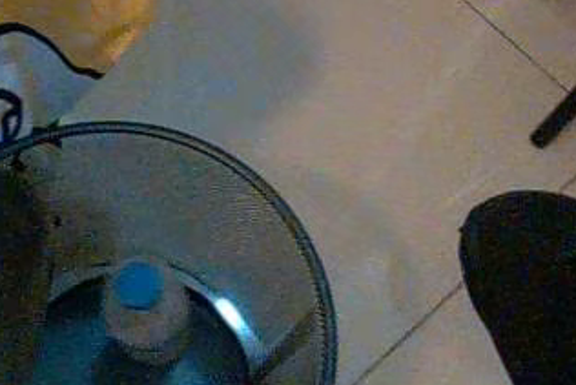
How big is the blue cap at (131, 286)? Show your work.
Physical size: about 3.2 cm
Edge pixels: (113, 286), (161, 286)
Apparent size = 161 - 113 = 48 px
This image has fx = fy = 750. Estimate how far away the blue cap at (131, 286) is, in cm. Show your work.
Distance from the camera = focal length * physical size / apparent size = 750 * 3.2 / 48 = 50.0 cm
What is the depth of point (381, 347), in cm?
68.4
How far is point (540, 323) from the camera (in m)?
0.082
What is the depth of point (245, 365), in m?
0.604
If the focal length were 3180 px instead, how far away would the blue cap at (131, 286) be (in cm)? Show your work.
Distance from the camera = focal length * physical size / apparent size = 3180 * 3.2 / 48 = 212.0 cm
